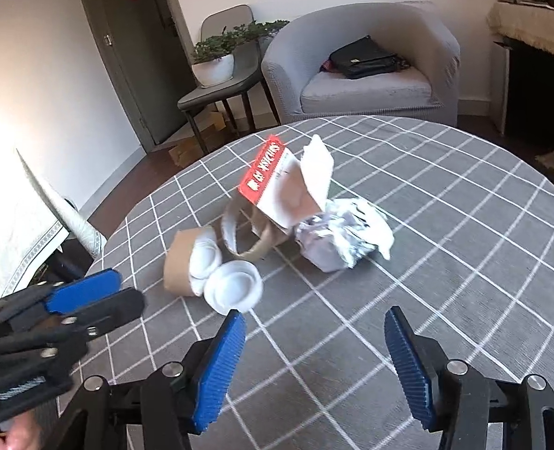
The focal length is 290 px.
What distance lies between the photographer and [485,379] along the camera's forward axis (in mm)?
56

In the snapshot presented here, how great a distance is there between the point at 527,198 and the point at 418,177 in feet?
0.326

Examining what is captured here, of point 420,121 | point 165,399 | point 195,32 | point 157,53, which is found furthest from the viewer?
point 157,53

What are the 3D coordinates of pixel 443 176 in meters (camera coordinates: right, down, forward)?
(0.143, -0.044, 0.217)

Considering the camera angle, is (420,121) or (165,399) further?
(420,121)

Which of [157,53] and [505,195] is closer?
[505,195]

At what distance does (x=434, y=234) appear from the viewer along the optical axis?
0.576 ft

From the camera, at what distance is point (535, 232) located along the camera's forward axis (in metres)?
0.143

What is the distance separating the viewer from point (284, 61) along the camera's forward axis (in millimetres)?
909

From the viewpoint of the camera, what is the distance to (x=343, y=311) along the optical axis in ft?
0.519

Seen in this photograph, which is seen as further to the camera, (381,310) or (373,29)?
(373,29)

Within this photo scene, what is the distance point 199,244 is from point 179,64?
9.324 ft

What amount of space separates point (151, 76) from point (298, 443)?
2.726 m

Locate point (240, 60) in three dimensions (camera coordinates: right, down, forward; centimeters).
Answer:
(-21.5, -87.1, 134.4)

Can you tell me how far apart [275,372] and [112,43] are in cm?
258.4

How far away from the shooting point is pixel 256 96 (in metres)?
1.636

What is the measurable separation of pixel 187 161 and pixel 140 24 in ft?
4.988

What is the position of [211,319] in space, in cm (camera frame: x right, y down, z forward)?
(-4.5, 6.3, 18.3)

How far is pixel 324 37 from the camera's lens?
3.754 ft

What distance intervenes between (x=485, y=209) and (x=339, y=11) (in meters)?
1.395

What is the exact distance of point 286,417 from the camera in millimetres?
122

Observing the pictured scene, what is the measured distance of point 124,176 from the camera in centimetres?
210.8

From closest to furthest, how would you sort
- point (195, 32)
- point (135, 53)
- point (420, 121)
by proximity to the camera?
point (420, 121), point (195, 32), point (135, 53)
